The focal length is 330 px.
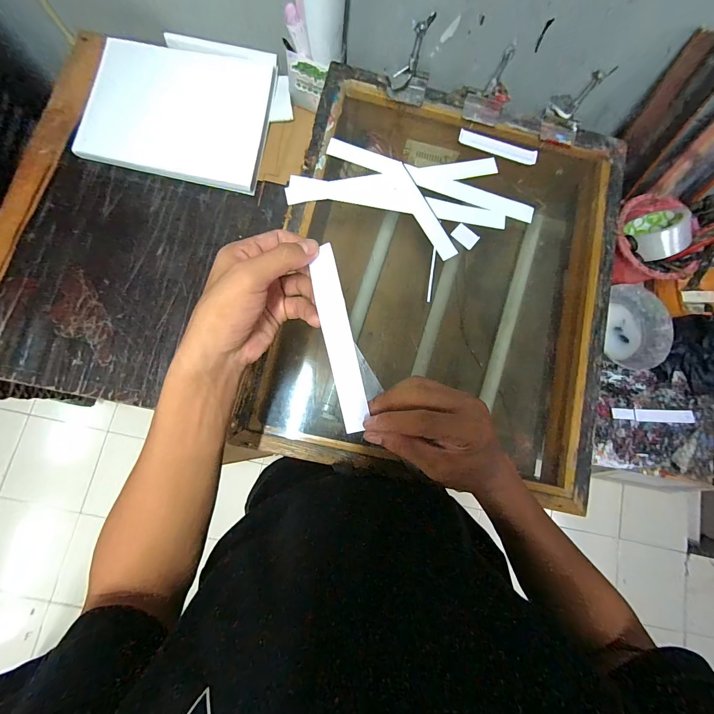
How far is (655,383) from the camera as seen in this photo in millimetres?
643

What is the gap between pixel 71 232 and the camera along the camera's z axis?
1.965 ft

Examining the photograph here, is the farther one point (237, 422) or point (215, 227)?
point (215, 227)

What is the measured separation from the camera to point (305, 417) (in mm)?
444

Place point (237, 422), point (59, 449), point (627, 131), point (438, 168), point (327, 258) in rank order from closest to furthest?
point (327, 258) < point (237, 422) < point (438, 168) < point (627, 131) < point (59, 449)

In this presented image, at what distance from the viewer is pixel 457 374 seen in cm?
56.9

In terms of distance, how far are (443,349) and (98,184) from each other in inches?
27.90

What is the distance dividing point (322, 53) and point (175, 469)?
27.11 inches

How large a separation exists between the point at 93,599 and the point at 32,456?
1.54 m

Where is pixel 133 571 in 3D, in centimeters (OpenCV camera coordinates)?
(-17.9, 17.1, 26.2)

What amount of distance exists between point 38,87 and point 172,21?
36.7 centimetres

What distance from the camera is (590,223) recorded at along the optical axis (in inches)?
20.81

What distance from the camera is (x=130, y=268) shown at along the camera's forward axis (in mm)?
597

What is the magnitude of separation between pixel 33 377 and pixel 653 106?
1.13 metres

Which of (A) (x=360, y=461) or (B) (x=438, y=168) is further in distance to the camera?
(B) (x=438, y=168)

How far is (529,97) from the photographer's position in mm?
590

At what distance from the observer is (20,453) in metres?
1.28

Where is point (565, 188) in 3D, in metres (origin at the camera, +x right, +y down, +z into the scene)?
(0.381, -0.308, 0.601)

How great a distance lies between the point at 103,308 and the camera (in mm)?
586

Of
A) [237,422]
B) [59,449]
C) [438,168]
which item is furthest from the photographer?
[59,449]

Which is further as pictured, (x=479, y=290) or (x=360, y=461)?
(x=479, y=290)

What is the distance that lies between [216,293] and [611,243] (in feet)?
1.91

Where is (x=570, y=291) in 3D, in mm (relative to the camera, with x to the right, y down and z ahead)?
(352, -108, 541)
